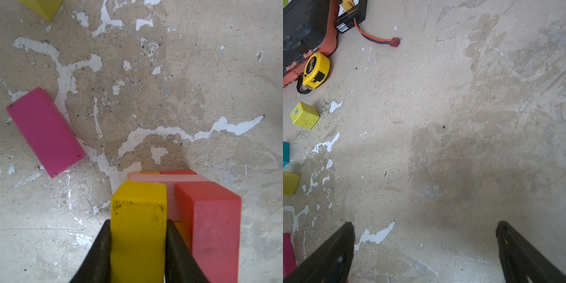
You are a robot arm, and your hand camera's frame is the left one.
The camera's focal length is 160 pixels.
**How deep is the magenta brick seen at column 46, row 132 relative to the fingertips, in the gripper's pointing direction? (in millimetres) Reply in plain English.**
Looking down the gripper's axis, the fingertips are behind the magenta brick seen at column 46, row 132 by 50mm.

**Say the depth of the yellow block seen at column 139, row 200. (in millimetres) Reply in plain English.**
The distance between the lens and the yellow block seen at column 139, row 200 is 77mm.

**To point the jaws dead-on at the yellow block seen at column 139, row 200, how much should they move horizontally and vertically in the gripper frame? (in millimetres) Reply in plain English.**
You point straight at the yellow block seen at column 139, row 200 after moving 1mm right and 29mm up.

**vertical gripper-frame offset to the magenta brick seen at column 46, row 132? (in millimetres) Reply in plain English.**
The gripper's vertical error to the magenta brick seen at column 46, row 132, expressed in its own frame, is 39mm up.

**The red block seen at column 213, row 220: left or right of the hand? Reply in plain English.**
Relative to the gripper, the red block seen at column 213, row 220 is on the right.

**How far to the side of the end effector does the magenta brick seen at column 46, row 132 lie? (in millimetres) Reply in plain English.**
The lateral move that lines the hand up with the magenta brick seen at column 46, row 132 is 68mm left.

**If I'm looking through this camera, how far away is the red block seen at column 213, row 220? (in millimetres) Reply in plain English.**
From where the picture was taken, the red block seen at column 213, row 220 is about 88mm away.

